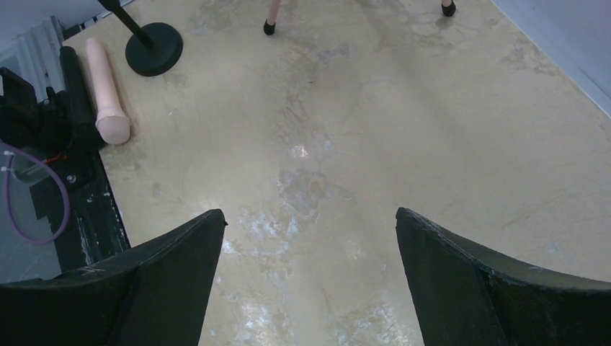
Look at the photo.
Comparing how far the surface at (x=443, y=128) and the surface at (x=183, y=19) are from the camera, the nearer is the surface at (x=443, y=128).
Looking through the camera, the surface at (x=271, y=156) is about 0.49 metres away.
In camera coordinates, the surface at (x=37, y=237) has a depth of 0.51 metres.
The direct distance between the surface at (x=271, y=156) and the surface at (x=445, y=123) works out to 0.27 metres.
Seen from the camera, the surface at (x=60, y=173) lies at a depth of 0.53 metres.
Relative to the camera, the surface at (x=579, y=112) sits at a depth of 0.44 metres.
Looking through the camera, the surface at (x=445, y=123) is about 0.46 metres away.
